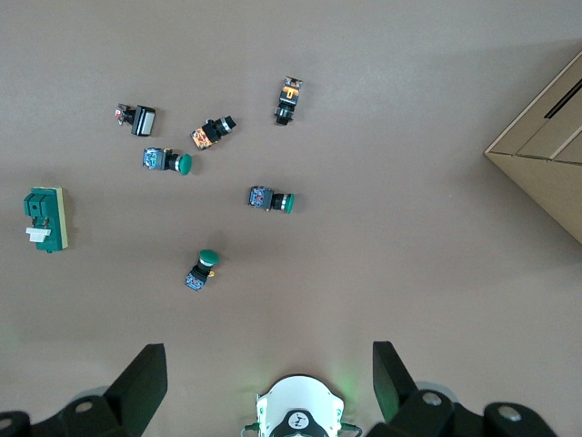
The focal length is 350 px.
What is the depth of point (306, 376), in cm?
75.9
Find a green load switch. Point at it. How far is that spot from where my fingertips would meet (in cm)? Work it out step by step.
Where the fingertips would meet: pixel (269, 348), depth ≈ 16.4 cm
Green load switch: pixel (43, 204), depth ≈ 63.4 cm
Forward = object depth − fingertip depth = 63.4 − 16.4 = 47.0 cm
Right of the fingertips ≈ -44.4 cm
Down from the fingertips ≈ -8.8 cm
Distance = √(forward² + right² + down²) = √(47.0² + (-44.4)² + (-8.8)²) = 65.3 cm
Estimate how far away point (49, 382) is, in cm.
78.8
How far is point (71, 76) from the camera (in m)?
0.618
